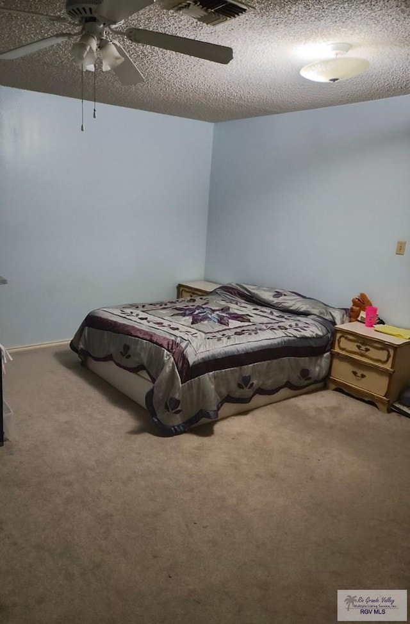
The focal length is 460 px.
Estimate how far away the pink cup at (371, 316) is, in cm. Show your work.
Edge pixels: (371, 305), (371, 327)
True size ≈ 16.9 cm
Apparent size = 327 - 305 = 22 px
Distance = focal length × true size / apparent size = 460 × 16.9 / 22 = 353.4 cm
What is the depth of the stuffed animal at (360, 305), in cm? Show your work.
Edge pixels: (370, 299), (349, 321)
True size ≈ 23.7 cm
Apparent size = √((370 - 349)² + (321 - 299)²) = 30 px
Distance = focal length × true size / apparent size = 460 × 23.7 / 30 = 363.4 cm
